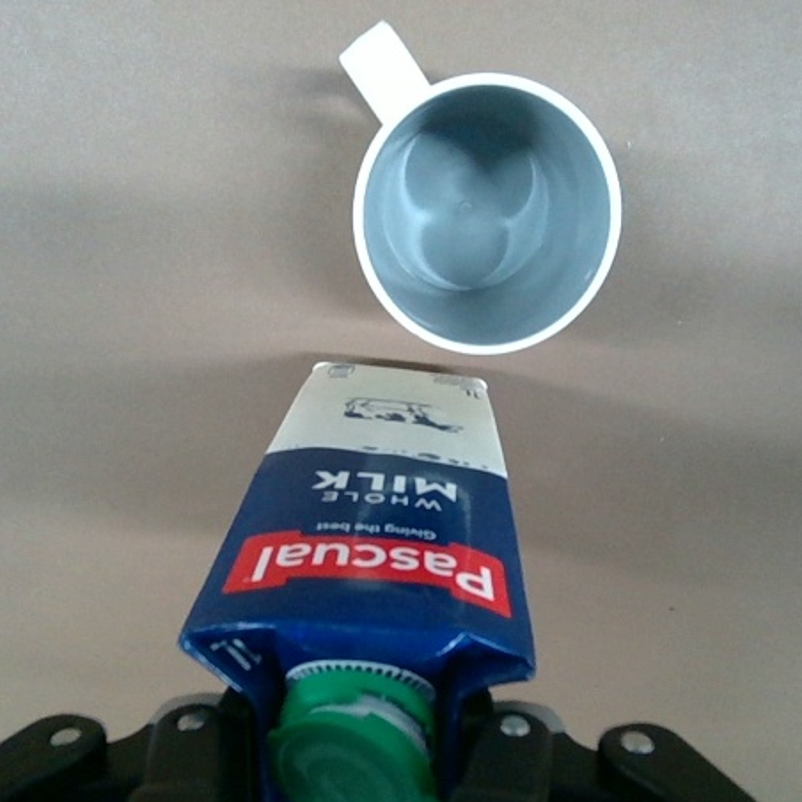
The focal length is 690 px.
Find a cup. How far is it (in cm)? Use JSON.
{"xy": [488, 190], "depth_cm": 29.2}
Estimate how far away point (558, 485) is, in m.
0.34
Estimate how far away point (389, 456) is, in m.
0.18
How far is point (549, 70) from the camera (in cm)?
27.6
